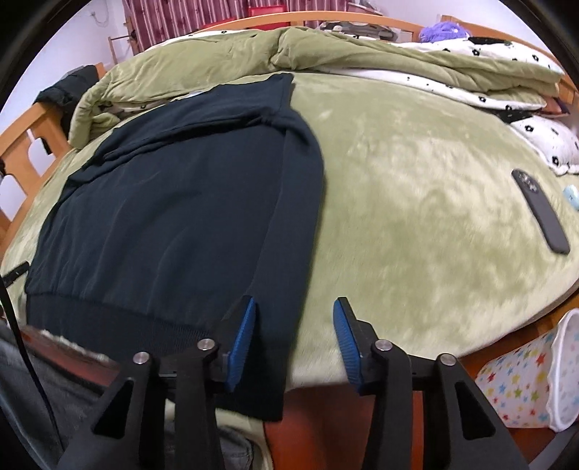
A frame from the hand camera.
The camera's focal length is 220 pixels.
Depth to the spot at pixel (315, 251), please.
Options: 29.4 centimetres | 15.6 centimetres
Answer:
15.6 centimetres
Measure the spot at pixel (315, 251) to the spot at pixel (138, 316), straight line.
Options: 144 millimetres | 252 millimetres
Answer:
144 millimetres
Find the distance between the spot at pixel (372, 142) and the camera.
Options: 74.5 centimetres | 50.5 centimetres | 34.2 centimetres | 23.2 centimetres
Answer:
23.2 centimetres
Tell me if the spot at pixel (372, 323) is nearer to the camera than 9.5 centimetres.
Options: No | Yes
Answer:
No
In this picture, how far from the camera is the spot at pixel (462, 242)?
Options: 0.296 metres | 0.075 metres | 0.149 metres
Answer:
0.149 metres
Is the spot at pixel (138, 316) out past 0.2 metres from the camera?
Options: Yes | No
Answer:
No
